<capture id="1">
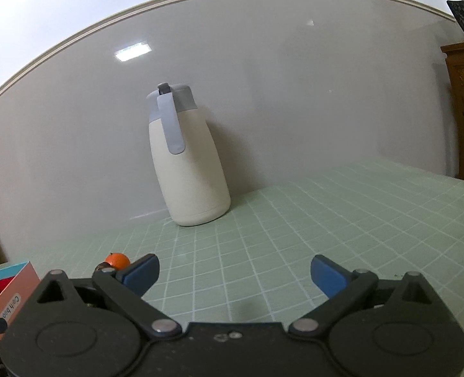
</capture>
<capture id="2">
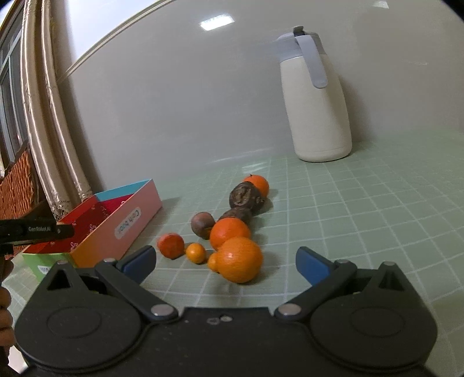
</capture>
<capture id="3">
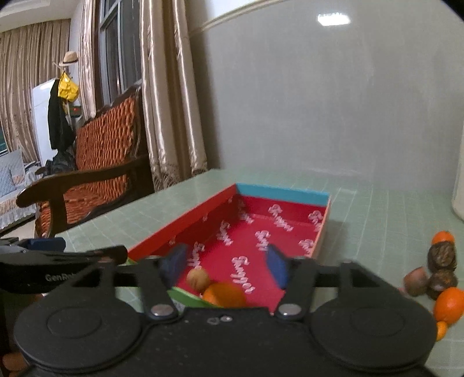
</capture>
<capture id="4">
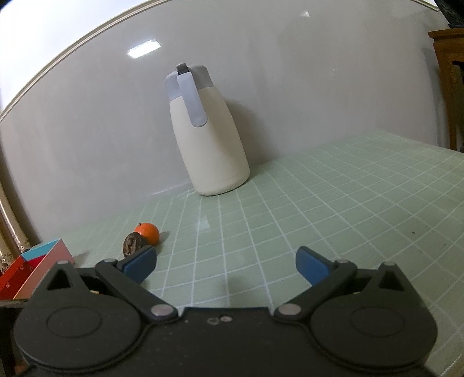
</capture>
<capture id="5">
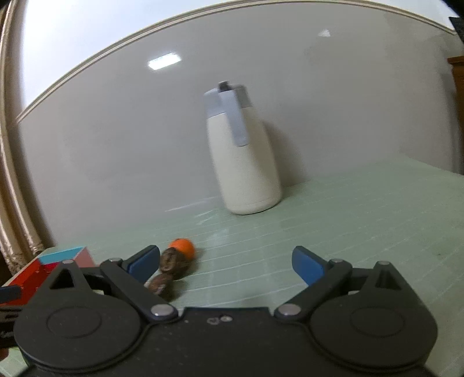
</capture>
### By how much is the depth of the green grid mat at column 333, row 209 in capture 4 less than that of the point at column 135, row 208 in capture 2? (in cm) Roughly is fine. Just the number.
7

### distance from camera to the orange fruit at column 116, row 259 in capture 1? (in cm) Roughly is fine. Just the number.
30

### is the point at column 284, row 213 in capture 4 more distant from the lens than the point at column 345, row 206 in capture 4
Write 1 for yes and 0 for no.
1

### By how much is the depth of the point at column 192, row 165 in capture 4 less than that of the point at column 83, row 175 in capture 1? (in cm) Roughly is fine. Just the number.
10

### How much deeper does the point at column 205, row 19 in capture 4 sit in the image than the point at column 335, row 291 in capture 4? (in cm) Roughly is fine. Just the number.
34

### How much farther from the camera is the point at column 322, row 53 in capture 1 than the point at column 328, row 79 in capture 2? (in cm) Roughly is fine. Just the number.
20

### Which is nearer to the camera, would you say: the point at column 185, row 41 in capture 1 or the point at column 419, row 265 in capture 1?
point at column 419, row 265 in capture 1

